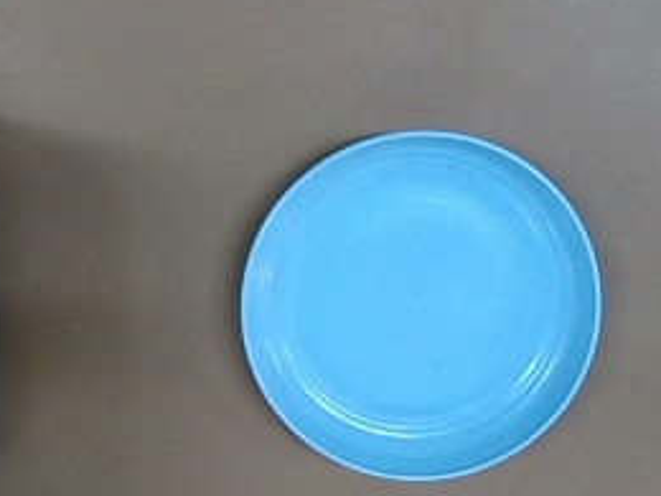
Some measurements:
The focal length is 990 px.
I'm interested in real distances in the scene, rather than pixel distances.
From the spot at pixel [97, 232] to the spot at pixel [596, 377] it is 30 centimeters.
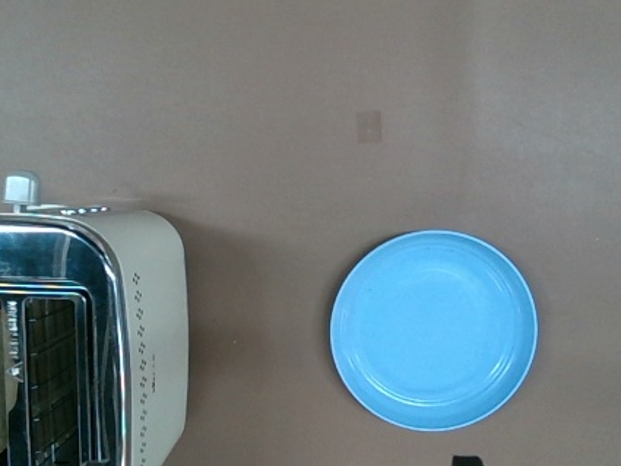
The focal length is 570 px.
From the spot at pixel [566, 63] to the spot at pixel [316, 285] it is 32 centimeters.
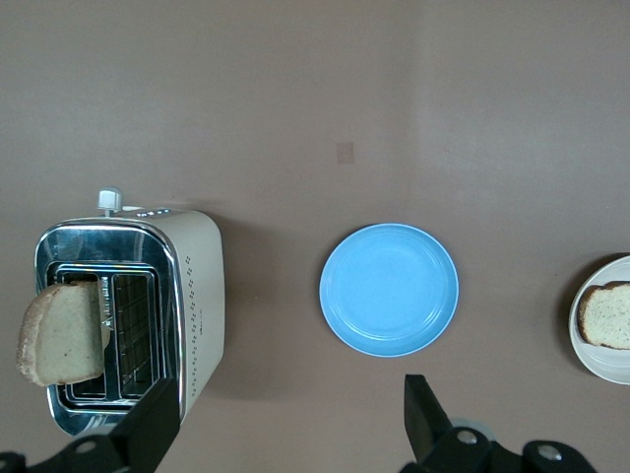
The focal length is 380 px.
From the spot at pixel [65, 388] to the spot at pixel [56, 307] it is 11 centimeters.
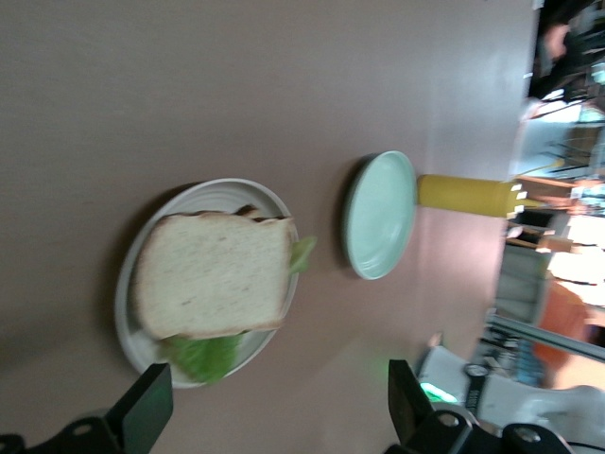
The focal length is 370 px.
From the spot at pixel [64, 182] to the spot at pixel [475, 295] it is 128 centimeters.
